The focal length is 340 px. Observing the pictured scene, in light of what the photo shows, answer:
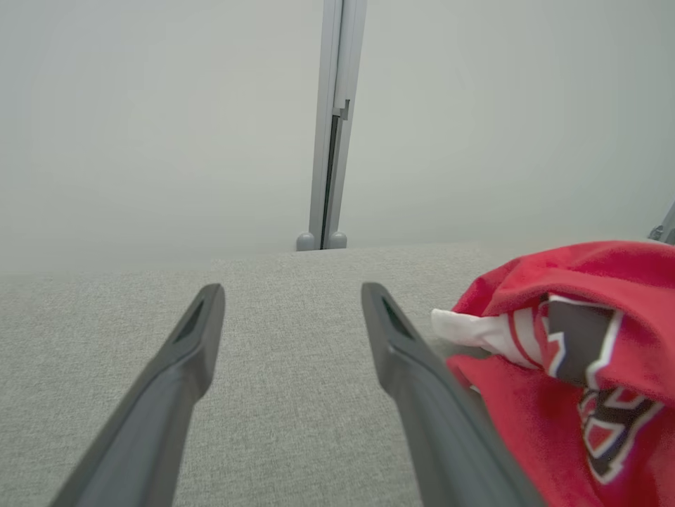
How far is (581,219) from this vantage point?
3.092ft

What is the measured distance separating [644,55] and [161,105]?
3.144 feet

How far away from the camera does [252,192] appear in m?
0.661

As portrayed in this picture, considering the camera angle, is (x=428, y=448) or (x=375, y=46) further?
(x=375, y=46)

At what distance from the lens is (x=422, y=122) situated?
69.2 cm

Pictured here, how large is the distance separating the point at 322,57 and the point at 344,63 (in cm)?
4.0

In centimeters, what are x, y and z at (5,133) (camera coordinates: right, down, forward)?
(-52.7, -19.3, 48.8)

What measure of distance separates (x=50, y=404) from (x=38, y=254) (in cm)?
56.9

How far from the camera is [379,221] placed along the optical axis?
0.778 m

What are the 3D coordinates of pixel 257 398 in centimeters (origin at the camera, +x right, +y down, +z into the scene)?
(-4.9, 9.0, 20.5)

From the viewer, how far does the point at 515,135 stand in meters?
0.766

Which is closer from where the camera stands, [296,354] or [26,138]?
[296,354]

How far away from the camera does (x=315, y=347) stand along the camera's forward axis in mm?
251

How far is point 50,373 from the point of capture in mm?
204

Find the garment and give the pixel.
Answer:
(624, 367)

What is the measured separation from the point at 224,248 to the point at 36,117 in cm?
37.6

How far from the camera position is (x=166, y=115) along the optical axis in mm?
554

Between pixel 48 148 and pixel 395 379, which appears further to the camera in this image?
pixel 48 148
